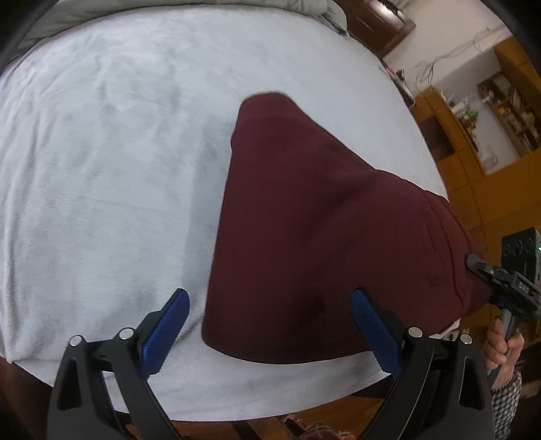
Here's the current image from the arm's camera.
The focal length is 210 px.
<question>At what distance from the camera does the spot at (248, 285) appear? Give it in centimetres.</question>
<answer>12.5</answer>
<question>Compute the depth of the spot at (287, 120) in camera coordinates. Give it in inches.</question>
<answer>6.3</answer>
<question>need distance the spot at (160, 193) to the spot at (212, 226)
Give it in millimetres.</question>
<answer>54</answer>
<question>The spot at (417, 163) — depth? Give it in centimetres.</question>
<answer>53.6</answer>
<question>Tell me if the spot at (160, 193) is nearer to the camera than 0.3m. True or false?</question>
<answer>true</answer>
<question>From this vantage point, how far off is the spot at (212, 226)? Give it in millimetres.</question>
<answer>174</answer>
